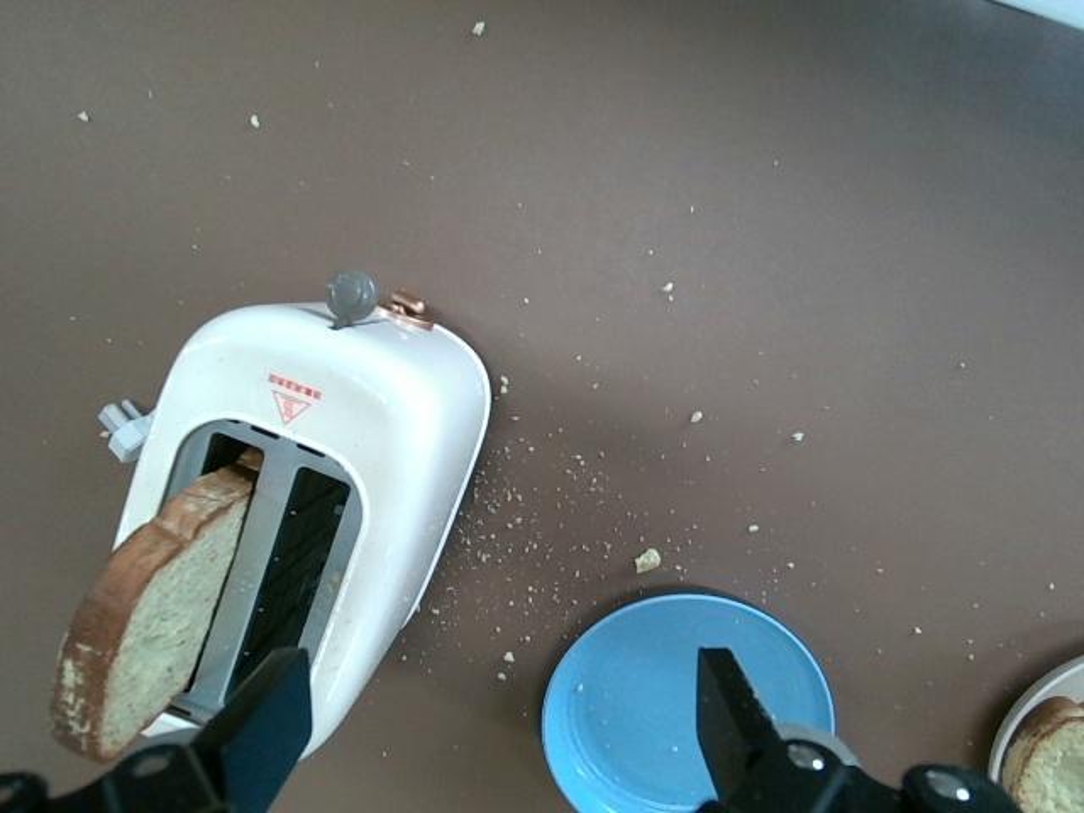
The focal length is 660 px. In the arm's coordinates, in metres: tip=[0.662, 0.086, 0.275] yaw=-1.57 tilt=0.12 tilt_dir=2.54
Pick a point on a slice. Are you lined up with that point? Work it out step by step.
Slice: pixel (132, 642)
Going straight down, the gripper lands at: (560, 429)
Gap right in the image ~ -0.148 m
Gap up in the image ~ -0.034 m
Image right, in the arm's axes = (cos(yaw), sin(yaw)) = (cos(-1.57), sin(-1.57)) = (0.001, -1.000)
Image up, in the arm's axes = (-sin(yaw), cos(yaw)) = (1.000, 0.001)
Move = gap right * image right + gap up * image up = -0.148 * (0.001, -1.000) + (-0.034) * (1.000, 0.001) = (-0.034, 0.148) m
Target = tip + move = (0.662, 0.086) + (-0.034, 0.148) = (0.628, 0.234) m
Distance to move = sqrt((-0.034)**2 + 0.148**2) = 0.152 m
Lined up (within 0.02 m)? 0.152 >= 0.02, so no
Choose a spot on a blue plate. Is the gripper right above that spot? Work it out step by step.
Blue plate: pixel (619, 712)
Going straight down, the gripper lands at: (560, 429)
Gap right in the image ~ 0.040 m
Gap up in the image ~ -0.206 m
Image right, in the arm's axes = (cos(yaw), sin(yaw)) = (cos(-1.57), sin(-1.57)) = (0.001, -1.000)
Image up, in the arm's axes = (-sin(yaw), cos(yaw)) = (1.000, 0.001)
Move = gap right * image right + gap up * image up = 0.040 * (0.001, -1.000) + (-0.206) * (1.000, 0.001) = (-0.206, -0.040) m
Target = tip + move = (0.662, 0.086) + (-0.206, -0.040) = (0.456, 0.046) m
Distance to move = sqrt((-0.206)**2 + (-0.040)**2) = 0.210 m
Lined up (within 0.02 m)? 0.210 >= 0.02, so no
